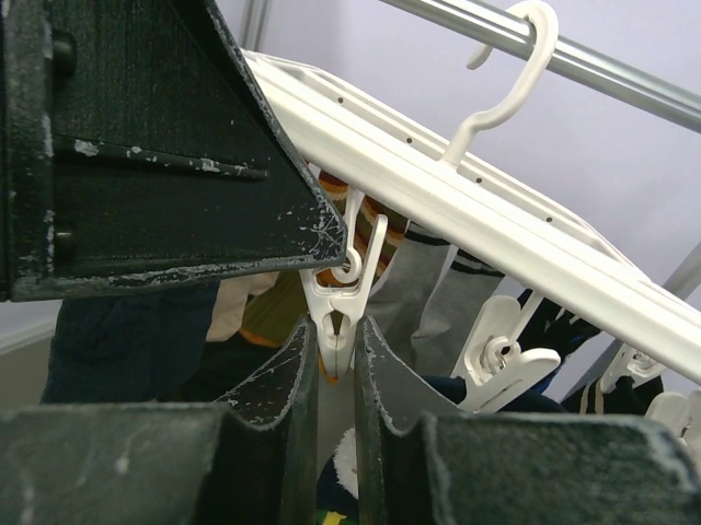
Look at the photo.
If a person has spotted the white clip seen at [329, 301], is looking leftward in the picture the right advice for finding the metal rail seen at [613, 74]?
no

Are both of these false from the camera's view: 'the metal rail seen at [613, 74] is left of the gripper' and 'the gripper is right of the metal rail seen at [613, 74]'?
yes

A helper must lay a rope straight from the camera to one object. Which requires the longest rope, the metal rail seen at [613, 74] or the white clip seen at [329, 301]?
the metal rail

